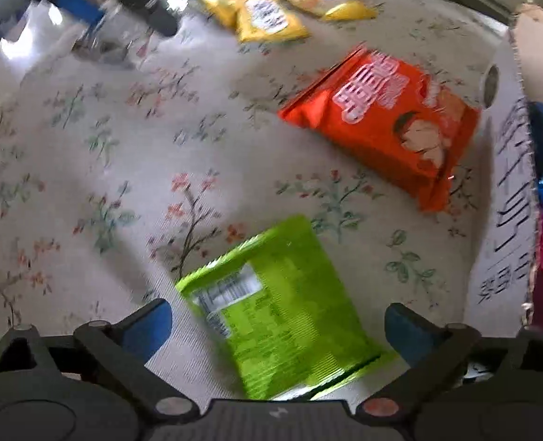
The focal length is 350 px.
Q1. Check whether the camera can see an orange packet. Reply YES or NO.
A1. YES

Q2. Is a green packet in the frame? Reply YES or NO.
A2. YES

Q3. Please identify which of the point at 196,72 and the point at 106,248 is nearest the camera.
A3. point at 106,248

